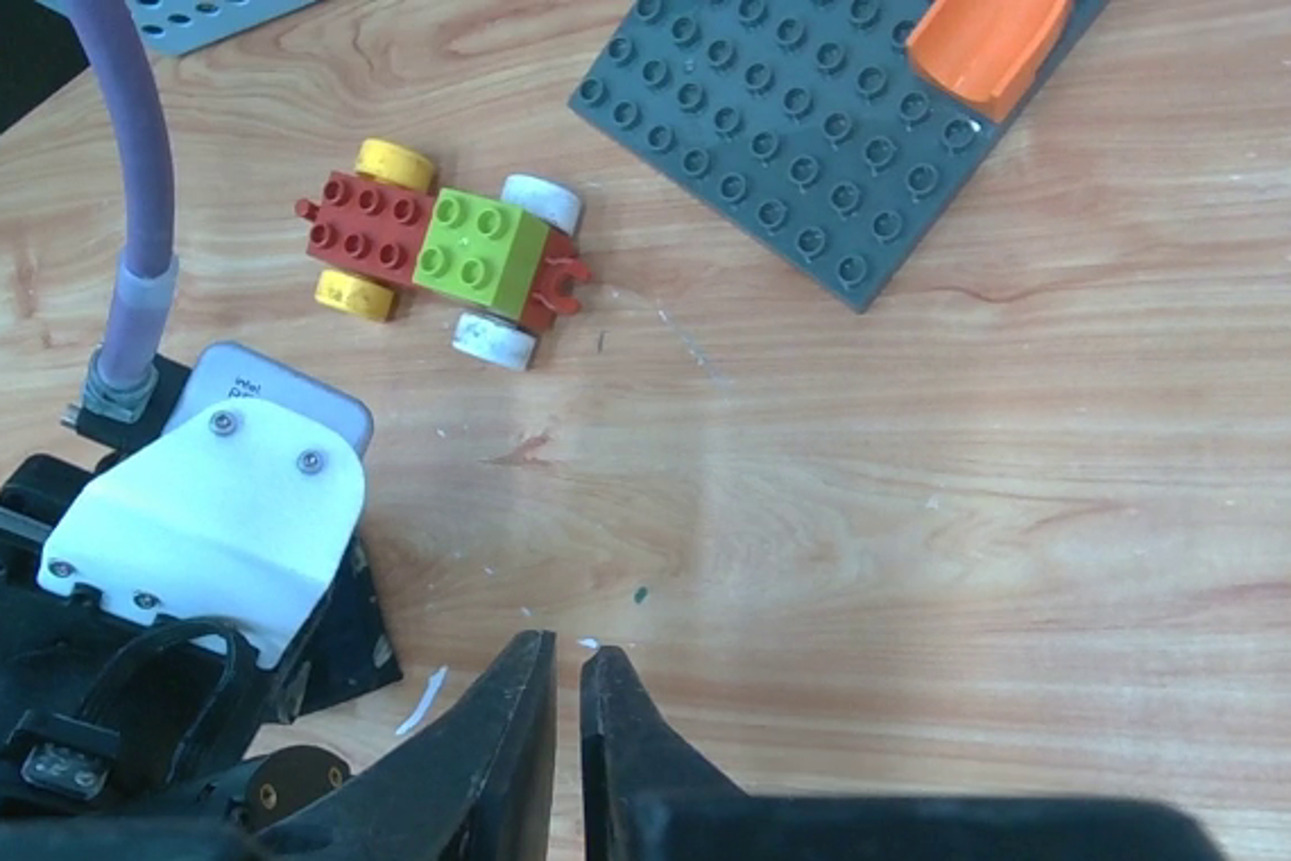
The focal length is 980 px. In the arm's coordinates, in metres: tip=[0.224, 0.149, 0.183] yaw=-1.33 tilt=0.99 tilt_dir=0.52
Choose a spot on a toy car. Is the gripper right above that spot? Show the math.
Toy car: pixel (404, 236)
Going straight down, the gripper lands at: (801, 623)
Gap right in the picture ≈ -0.129 m
Gap up in the picture ≈ 0.134 m
Picture right, in the arm's axes = (cos(yaw), sin(yaw)) = (cos(-1.33), sin(-1.33)) = (0.238, -0.971)
Picture up, in the arm's axes = (-sin(yaw), cos(yaw)) = (0.971, 0.238)
Move = gap right · picture right + gap up · picture up = -0.129 · (0.238, -0.971) + 0.134 · (0.971, 0.238) = (0.099, 0.157) m
Goal = tip + move = (0.224, 0.149) + (0.099, 0.157) = (0.323, 0.306) m
Length of the move = √(0.099² + 0.157²) = 0.186 m
Lined up (within 0.02 m)? 0.186 ≥ 0.02, so no
